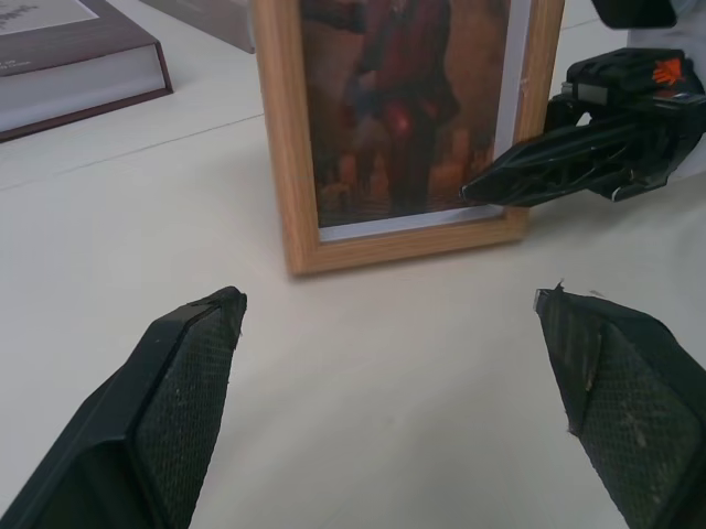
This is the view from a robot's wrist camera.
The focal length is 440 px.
Q1. What's the camera depth reading for the surface at (206, 306) (centimeters)? Use a full sentence.
A1. Along the camera's viewing axis, the surface at (206, 306) is 8.8 cm out.

Q2. Please tell me the depth of the surface at (68, 158) as seen from the camera. [centimeters] Use a full sentence.
A2. The range from the camera to the surface at (68, 158) is 28.0 cm.

Q3. Is the distance from the camera to the surface at (43, 112) greater than the distance to the surface at (532, 118)? Write 1 for yes and 0 for no.
A3. 1

Q4. Quick one: depth of the surface at (354, 109) (centimeters)? Use a full sentence.
A4. The scene depth at the surface at (354, 109) is 18.0 cm.

Q5. Would you say the surface at (414, 380) lies more than 7 cm from where the camera is? Write 1 for yes and 0 for no.
A5. 1

Q6. Can you tell how far the surface at (503, 198) is from the camera (centimeters)? Use a full sentence.
A6. The surface at (503, 198) has a depth from the camera of 19.7 cm.

